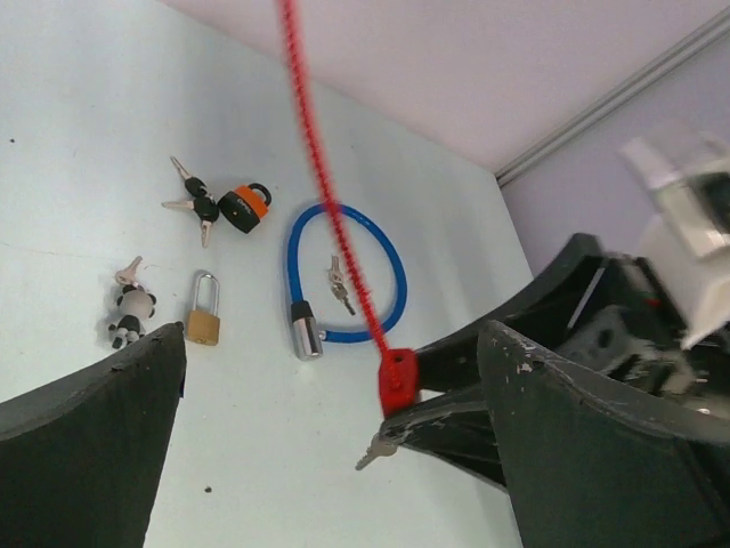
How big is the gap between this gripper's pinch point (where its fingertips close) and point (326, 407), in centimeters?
36.8

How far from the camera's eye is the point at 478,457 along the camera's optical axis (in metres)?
0.23

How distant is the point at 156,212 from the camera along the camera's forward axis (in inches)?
18.40

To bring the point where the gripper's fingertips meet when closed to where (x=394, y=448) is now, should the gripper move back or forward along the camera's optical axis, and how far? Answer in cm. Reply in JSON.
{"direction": "forward", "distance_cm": 10.1}

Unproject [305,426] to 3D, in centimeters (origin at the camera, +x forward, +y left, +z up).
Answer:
(46.9, 5.8, -14.6)

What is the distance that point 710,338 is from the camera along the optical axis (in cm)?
21.4

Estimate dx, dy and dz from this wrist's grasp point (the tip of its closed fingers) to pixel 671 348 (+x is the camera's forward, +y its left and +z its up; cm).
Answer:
(3.1, -11.9, -0.7)

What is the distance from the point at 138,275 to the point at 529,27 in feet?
2.30

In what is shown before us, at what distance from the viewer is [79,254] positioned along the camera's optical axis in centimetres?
39.7

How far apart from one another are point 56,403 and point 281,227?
1.623 feet

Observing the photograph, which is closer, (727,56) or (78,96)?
(78,96)

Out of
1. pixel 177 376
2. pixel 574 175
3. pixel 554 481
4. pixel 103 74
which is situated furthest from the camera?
pixel 574 175

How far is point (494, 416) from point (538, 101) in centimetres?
91.7

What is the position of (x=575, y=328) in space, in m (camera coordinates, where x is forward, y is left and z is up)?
(0.233, -0.097, -0.025)

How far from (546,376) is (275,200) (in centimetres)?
51.8

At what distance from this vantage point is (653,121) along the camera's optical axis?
908mm

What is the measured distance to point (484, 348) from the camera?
0.14 metres

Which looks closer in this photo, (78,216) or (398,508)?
(78,216)

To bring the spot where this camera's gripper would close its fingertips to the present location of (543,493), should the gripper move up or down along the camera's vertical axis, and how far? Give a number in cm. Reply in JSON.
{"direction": "down", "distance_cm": 2.7}

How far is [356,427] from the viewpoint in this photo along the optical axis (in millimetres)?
510

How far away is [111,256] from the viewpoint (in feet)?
1.36

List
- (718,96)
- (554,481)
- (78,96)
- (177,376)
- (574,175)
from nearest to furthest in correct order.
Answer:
(554,481), (177,376), (78,96), (718,96), (574,175)

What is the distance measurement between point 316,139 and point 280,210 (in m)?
0.16

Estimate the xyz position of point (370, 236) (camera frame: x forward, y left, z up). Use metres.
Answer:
(0.677, -0.005, 0.051)

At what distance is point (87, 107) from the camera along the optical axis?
0.47 metres

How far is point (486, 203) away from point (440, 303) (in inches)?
13.58

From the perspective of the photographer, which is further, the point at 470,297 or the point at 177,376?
the point at 470,297
